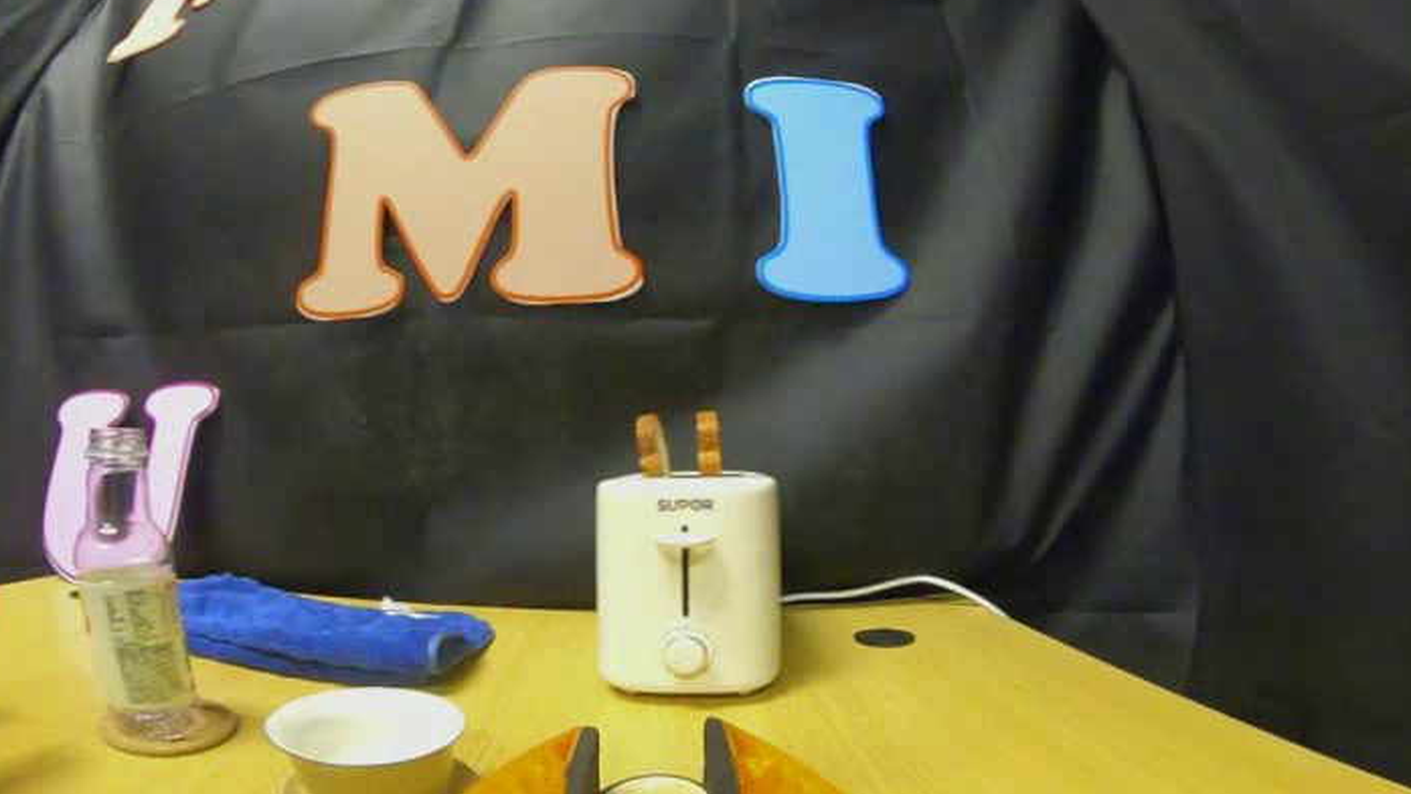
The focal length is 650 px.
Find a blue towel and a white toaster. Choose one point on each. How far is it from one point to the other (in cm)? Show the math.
Blue towel: at (258, 626), depth ≈ 46.7 cm
White toaster: at (689, 525), depth ≈ 46.5 cm
Offset across the image ≈ 38.7 cm
Depth offset = 46.7 - 46.5 = 0.2 cm
Total distance = sqrt(offset across the image^2 + depth offset^2) = sqrt(38.7^2 + 0.2^2) = 38.7 cm
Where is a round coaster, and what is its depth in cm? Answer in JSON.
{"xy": [213, 728], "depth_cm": 30.9}
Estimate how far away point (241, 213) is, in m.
0.671
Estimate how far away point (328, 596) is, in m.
0.749
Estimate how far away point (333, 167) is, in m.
0.645
